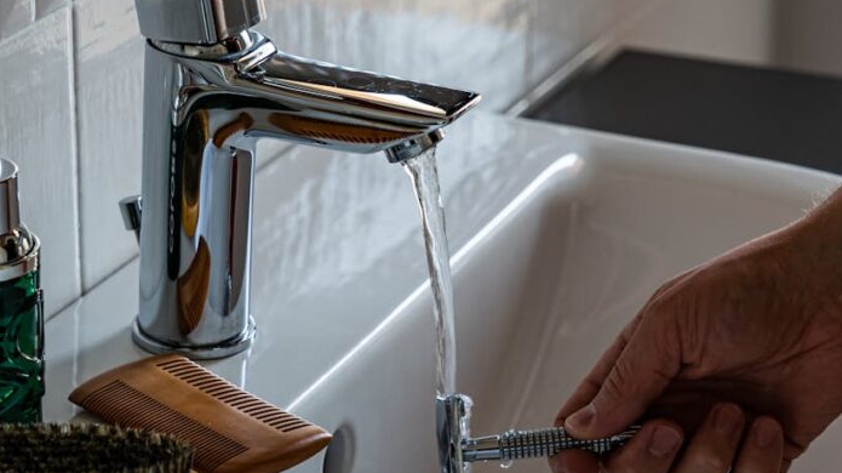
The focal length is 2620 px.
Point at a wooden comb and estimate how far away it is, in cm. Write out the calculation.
Pixel: (204, 416)
Opposite edges: (89, 380), (313, 454)
Apparent size = sqrt((313 - 89)^2 + (454 - 380)^2) = 236 px
Actual size: about 8.1 cm
Distance from the camera = focal length * actual size / apparent size = 2620 * 8.1 / 236 = 89.9 cm
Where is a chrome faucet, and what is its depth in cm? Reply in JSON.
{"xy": [219, 149], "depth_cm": 92.8}
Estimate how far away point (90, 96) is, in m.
0.971
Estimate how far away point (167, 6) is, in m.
0.888
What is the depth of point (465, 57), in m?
1.254
